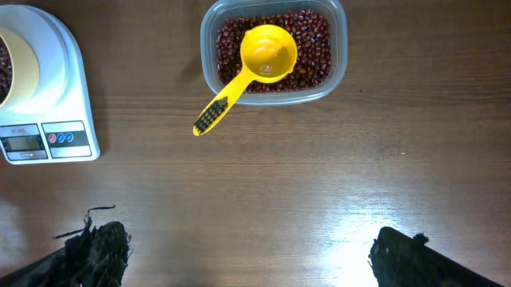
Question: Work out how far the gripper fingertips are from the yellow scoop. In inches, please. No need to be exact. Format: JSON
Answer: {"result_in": 10}

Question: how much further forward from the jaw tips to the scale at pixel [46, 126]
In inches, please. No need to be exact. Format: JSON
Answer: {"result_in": 11}

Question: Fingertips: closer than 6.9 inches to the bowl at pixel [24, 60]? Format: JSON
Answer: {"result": false}

